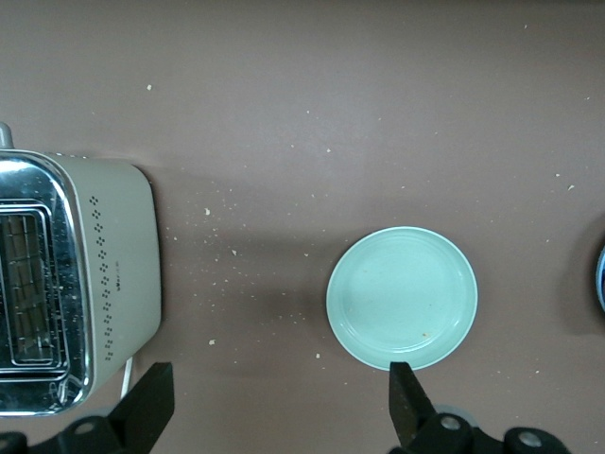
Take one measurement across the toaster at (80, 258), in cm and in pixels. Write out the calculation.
Physical size: about 23.5 cm
Edges: (80, 158), (80, 402)
Size in the image = 402 - 158 = 244 px
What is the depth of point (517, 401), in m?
0.523
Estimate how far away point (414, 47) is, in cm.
46.1
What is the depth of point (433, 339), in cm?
50.7
